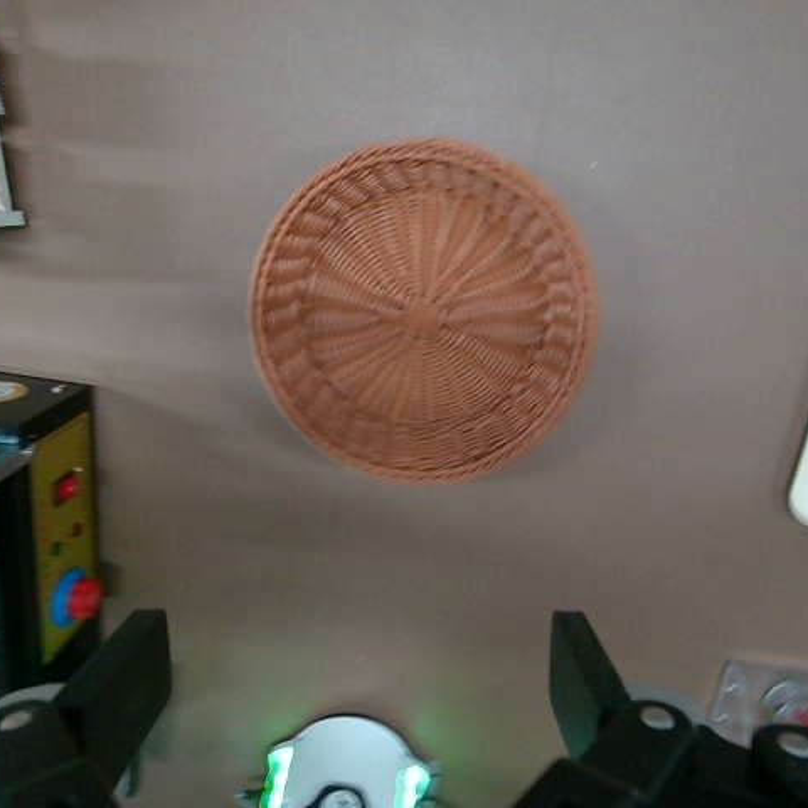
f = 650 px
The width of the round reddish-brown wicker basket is 11.4 in.
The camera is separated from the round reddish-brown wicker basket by 23.1 in.
